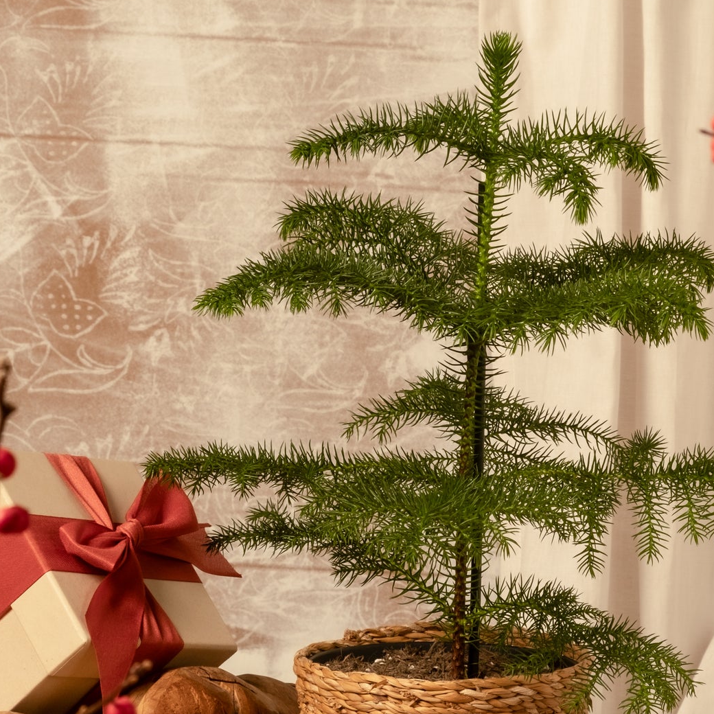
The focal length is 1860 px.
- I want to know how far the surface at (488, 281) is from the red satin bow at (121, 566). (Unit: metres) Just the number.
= 0.283
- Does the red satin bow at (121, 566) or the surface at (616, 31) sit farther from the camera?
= surface at (616, 31)
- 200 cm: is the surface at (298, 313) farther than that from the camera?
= No
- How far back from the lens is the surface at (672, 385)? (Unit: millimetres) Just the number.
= 1470
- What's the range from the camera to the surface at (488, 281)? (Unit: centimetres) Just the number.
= 112.3
